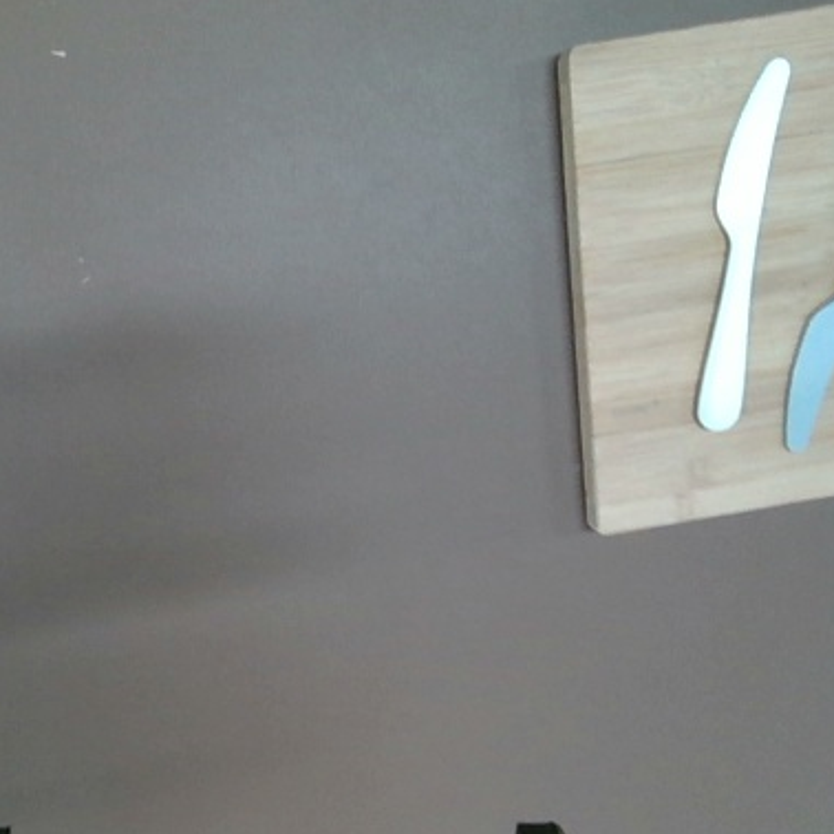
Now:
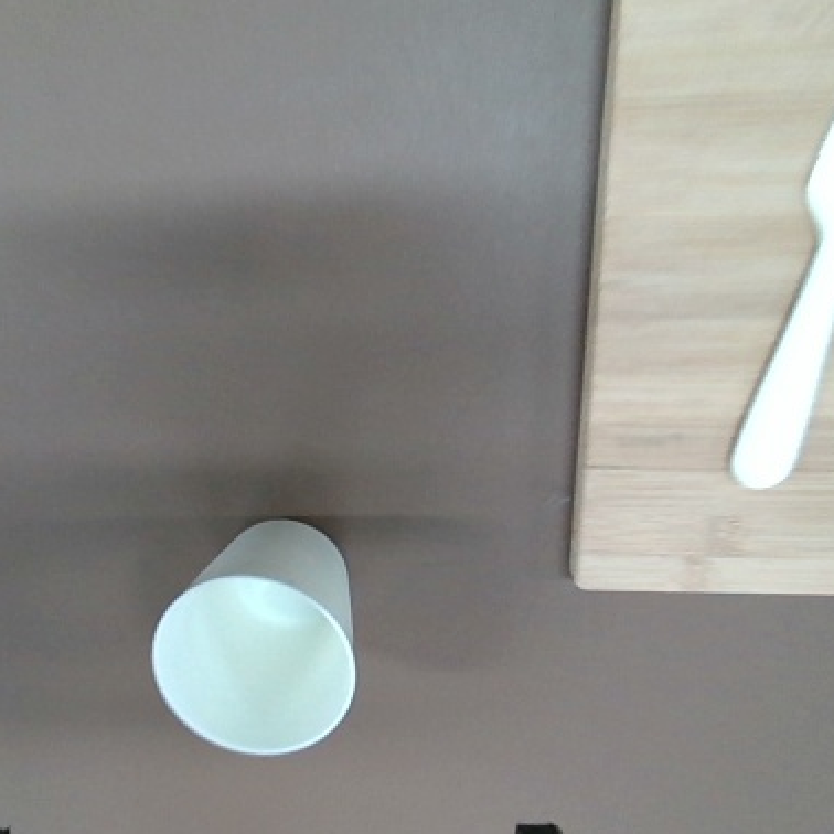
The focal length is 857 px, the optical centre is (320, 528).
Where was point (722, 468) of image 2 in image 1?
[691, 421]
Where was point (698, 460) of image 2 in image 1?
[673, 417]
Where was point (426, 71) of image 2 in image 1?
[434, 159]
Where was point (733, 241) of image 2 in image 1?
[671, 253]
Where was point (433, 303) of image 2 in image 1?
[458, 330]
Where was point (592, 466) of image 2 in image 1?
[597, 435]
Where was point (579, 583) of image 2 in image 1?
[600, 530]
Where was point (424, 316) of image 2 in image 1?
[453, 341]
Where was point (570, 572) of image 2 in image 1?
[589, 524]
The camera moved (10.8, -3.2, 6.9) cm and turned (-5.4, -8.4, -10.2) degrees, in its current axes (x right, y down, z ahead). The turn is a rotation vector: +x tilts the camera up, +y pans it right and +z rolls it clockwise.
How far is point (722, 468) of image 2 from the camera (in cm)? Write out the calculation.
In image 1: (691, 421)
Lens distortion: small
With the camera's turn undone = (691, 421) rotated by (5.4, 8.4, 10.2) degrees = (880, 412)
Shift in x = 880 - 722 = 158 px
Pixels from centre = 880 - 320 = 560 px
Depth = (focal length * move right - pixels from centre * move ahead) / shift = (857 * 10.8 - 560 * 6.9) / 158 = (9255.6 - 3864) / 158 = 5391.6 / 158 = 34.1 cm
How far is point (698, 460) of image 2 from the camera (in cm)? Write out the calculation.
In image 1: (673, 417)
Lens distortion: small
With the camera's turn undone = (673, 417) rotated by (5.4, 8.4, 10.2) degrees = (860, 405)
Shift in x = 860 - 698 = 162 px
Pixels from centre = 860 - 320 = 540 px
Depth = (focal length * move right - pixels from centre * move ahead) / shift = (857 * 10.8 - 540 * 6.9) / 162 = (9255.6 - 3726) / 162 = 5529.6 / 162 = 34.1 cm
